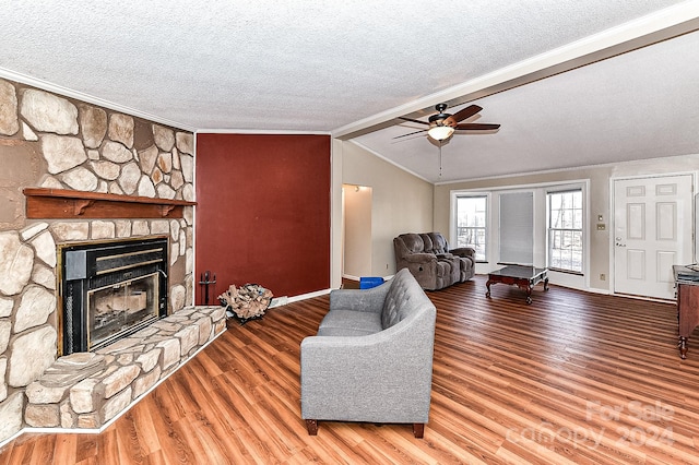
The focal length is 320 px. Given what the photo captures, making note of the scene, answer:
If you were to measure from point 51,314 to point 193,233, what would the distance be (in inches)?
72.4

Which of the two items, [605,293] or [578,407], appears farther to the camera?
[605,293]

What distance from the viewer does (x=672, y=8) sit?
2045 mm

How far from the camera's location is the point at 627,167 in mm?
5270

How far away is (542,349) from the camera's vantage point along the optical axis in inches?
125

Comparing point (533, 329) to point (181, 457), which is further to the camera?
point (533, 329)

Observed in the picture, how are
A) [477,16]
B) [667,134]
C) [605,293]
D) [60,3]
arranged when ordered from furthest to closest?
[605,293] > [667,134] > [477,16] > [60,3]

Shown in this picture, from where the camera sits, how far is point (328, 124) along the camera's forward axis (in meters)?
4.54

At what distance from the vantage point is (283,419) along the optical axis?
2.07 m

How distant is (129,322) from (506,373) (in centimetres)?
345

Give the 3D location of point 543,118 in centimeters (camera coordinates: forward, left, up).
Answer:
(415, -252, 148)

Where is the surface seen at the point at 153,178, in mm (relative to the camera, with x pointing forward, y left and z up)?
(3424, 2098, 579)

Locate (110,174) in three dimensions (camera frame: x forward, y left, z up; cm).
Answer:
(293, 218, 53)

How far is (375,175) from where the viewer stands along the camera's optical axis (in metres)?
6.32

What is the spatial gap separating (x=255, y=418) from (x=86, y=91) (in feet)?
9.61

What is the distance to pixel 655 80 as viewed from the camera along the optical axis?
3.09 metres

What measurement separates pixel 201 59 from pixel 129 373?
2295 millimetres

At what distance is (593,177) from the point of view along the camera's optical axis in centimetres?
566

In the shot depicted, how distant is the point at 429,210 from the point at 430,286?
2.86 m

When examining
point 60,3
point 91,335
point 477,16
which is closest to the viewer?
point 60,3

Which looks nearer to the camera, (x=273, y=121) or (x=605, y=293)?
(x=273, y=121)

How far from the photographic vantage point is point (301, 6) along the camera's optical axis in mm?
1824

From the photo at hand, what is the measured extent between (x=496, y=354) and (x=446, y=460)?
63.4 inches
